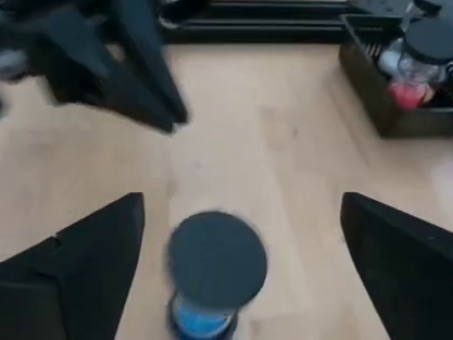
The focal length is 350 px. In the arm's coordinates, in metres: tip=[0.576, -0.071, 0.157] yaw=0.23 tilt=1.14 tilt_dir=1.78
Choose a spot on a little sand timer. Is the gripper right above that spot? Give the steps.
Little sand timer: at (215, 274)
Spot straight below the gripper: (229, 262)
Error right in the picture ≈ -0.005 m
Error up in the picture ≈ -0.004 m
Picture right, in the arm's axes = (cos(yaw), sin(yaw)) = (cos(0.23), sin(0.23)) = (0.974, 0.228)
Picture up, in the arm's axes = (-sin(yaw), cos(yaw)) = (-0.228, 0.974)
Move = error right × picture right + error up × picture up = -0.005 × (0.974, 0.228) + (-0.004) × (-0.228, 0.974) = (-0.004, -0.005) m
Target = tip + move = (0.576, -0.071) + (-0.004, -0.005) = (0.572, -0.076) m
Length of the move = √((-0.004)² + (-0.005)²) = 0.006 m
Lined up (within 0.02 m)? 0.006 < 0.02, so yes
